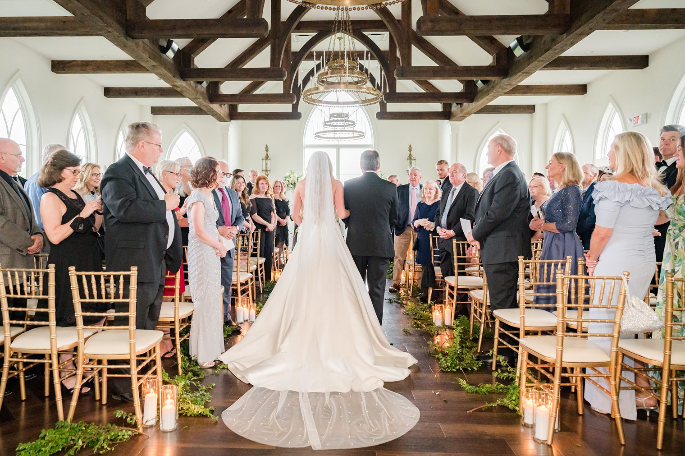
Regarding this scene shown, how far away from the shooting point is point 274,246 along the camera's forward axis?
28.8 feet

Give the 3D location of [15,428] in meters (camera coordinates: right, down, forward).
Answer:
(-2.01, 1.23, 2.85)

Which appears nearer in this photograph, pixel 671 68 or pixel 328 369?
pixel 328 369

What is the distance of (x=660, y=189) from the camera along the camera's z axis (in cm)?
306

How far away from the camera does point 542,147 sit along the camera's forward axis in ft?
42.9

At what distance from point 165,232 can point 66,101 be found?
308 inches

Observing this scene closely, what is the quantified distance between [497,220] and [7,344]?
3.67m

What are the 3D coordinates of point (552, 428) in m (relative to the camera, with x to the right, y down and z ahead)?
(1.21, 1.16, 2.67)

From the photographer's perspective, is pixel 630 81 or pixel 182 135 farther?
pixel 182 135

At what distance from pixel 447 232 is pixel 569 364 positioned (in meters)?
3.08

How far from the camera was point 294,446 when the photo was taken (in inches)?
102

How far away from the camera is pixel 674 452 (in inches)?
103

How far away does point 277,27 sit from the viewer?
879cm

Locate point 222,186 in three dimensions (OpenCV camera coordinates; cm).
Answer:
(-135, -47, 521)

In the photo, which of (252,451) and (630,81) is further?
(630,81)

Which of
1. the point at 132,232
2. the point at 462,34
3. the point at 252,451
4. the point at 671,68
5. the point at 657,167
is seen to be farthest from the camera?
the point at 671,68

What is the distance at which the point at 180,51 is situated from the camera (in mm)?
8508

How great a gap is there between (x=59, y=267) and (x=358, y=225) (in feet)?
8.13

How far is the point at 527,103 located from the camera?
42.4 ft

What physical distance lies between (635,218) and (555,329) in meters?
0.97

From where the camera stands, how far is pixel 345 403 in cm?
311

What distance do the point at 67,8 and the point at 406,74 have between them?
17.6 feet

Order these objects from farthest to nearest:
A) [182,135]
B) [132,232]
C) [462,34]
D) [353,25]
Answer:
[182,135] → [353,25] → [462,34] → [132,232]
